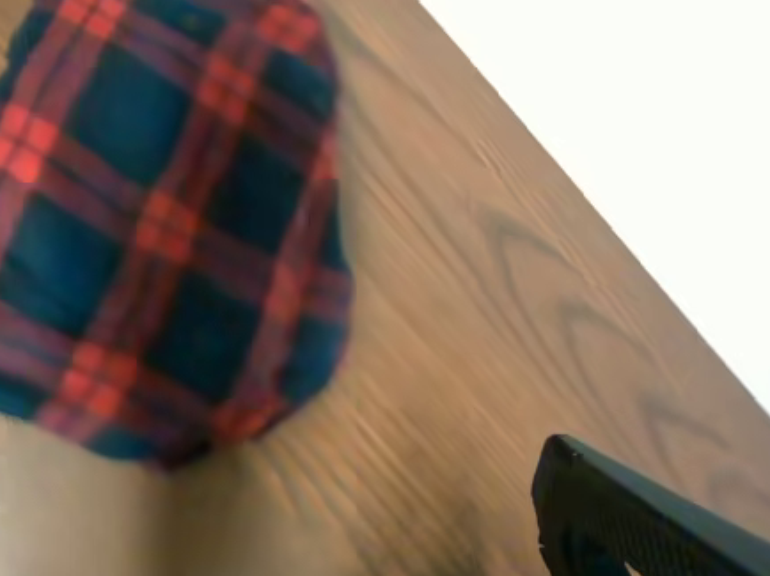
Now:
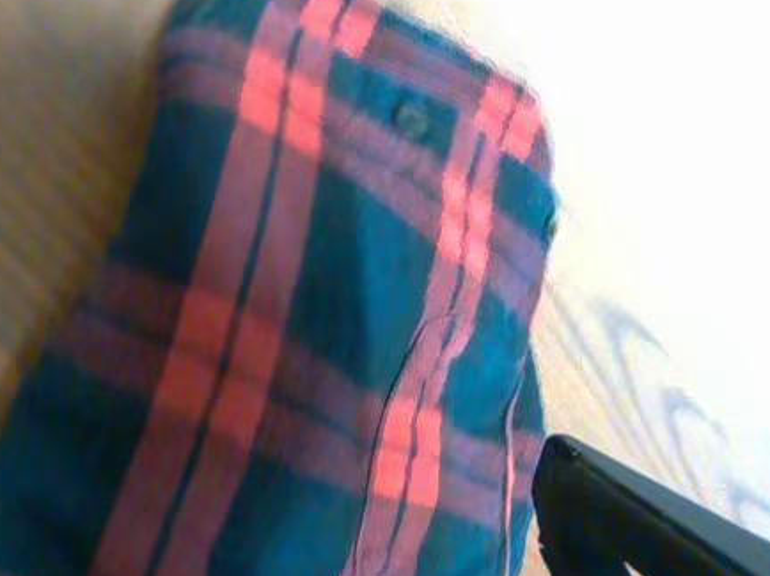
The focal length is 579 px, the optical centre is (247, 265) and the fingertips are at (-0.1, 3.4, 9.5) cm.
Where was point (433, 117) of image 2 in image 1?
[205, 21]
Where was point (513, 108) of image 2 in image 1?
[292, 20]
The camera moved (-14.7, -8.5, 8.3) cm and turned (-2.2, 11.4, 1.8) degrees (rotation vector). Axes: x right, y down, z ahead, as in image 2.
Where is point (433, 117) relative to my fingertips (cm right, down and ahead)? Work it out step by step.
Match in image 1: (205, 21)
Lens distortion: small
Corrected for the turn = (205, 21) rotated by (2.2, -11.4, -1.8) degrees = (75, -12)
Disparity in x = 75 - 433 = -358 px
Pixels from centre = 75 - 247 = -172 px
Depth = (focal length · move right - pixels from centre · move ahead) / disparity = (579 · (-14.7) - (-172) · 8.3) / (-358) = (-8511.3 - (-1427.6)) / (-358) = -7083.7 / (-358) = 19.8 cm
Right of the camera = (x - centre x) · depth / focal length = (433 - 247) · 19.8 / 579 = 6.4 cm
Down from the camera = (y - centre y) · depth / focal length = (117 - 265) · 19.8 / 579 = -5.1 cm
Offset = (right, down, depth) - fingertips = (6.4, -5.1, 19.8) - (-0.1, 3.4, 9.5) = (6.5, -8.5, 10.3) cm
Between the fingers? no
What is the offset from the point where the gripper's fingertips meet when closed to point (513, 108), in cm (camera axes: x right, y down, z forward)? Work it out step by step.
Match in image 1: (292, 20)
Lens distortion: small
Corrected for the turn = (292, 20) rotated by (2.2, -11.4, -1.8) degrees = (168, -8)
Disparity in x = 168 - 513 = -345 px
Pixels from centre = 168 - 247 = -79 px
Depth = (focal length · move right - pixels from centre · move ahead) / disparity = (579 · (-14.7) - (-79) · 8.3) / (-345) = (-8511.3 - (-655.7)) / (-345) = -7855.6 / (-345) = 22.8 cm
Right of the camera = (x - centre x) · depth / focal length = (513 - 247) · 22.8 / 579 = 10.5 cm
Down from the camera = (y - centre y) · depth / focal length = (108 - 265) · 22.8 / 579 = -6.2 cm
Offset = (right, down, depth) - fingertips = (10.5, -6.2, 22.8) - (-0.1, 3.4, 9.5) = (10.6, -9.6, 13.3) cm
Between the fingers? no
